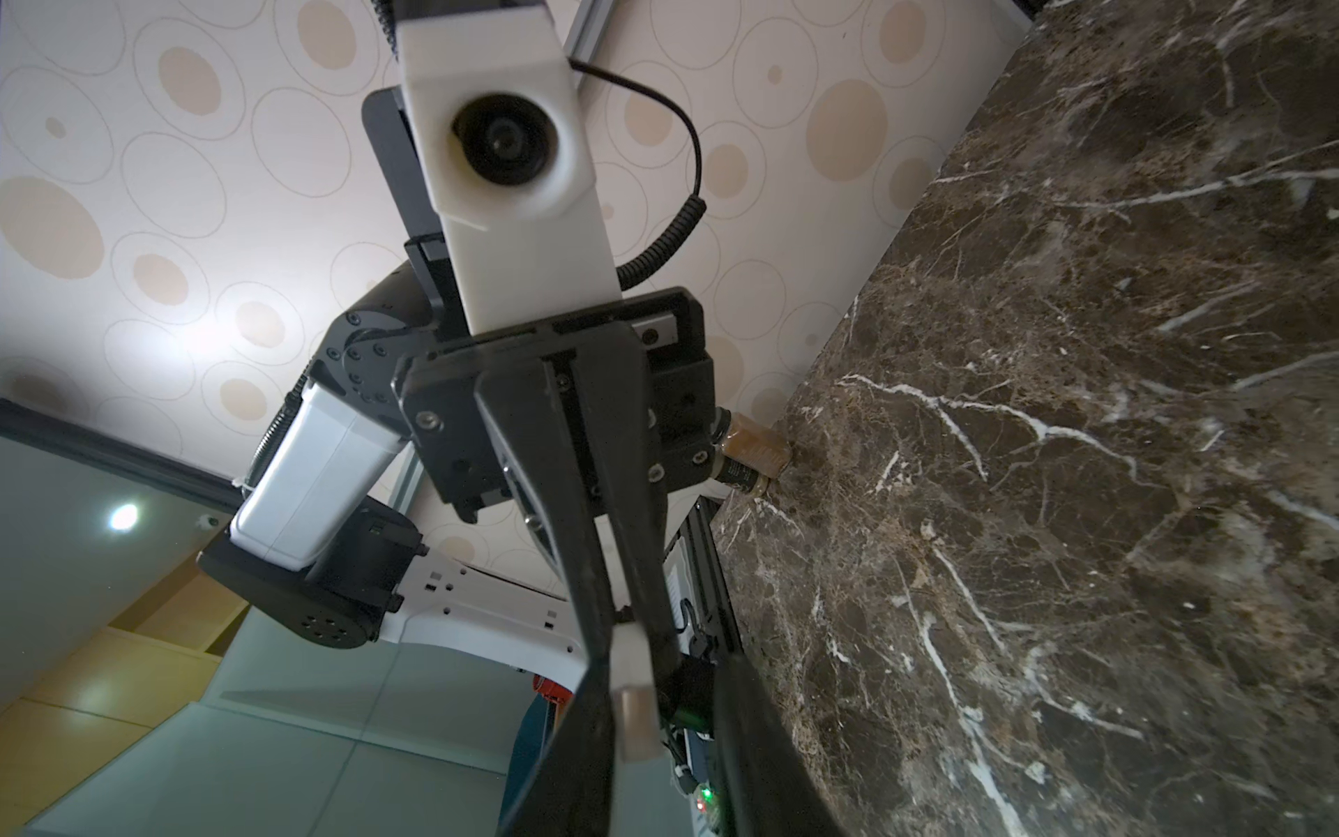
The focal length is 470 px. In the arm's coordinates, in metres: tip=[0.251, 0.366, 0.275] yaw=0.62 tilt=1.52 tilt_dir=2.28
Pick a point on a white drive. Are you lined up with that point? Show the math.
White drive: pixel (637, 695)
Where the gripper would land, going straight down: (671, 683)
Offset right in the image ≈ 0.002 m
Offset up in the image ≈ -0.006 m
Image right, in the arm's axes = (cos(yaw), sin(yaw)) = (cos(0.62), sin(0.62)) = (0.814, 0.581)
Image up, in the arm's axes = (-sin(yaw), cos(yaw)) = (-0.581, 0.814)
Move = offset right × image right + offset up × image up = 0.002 × (0.814, 0.581) + (-0.006) × (-0.581, 0.814) = (0.005, -0.004) m
Target = tip + move = (0.251, 0.366) + (0.005, -0.004) = (0.256, 0.362) m
Length of the move = √(0.005² + (-0.004)²) = 0.006 m
Lined up (within 0.02 m)? 0.006 < 0.02, so yes
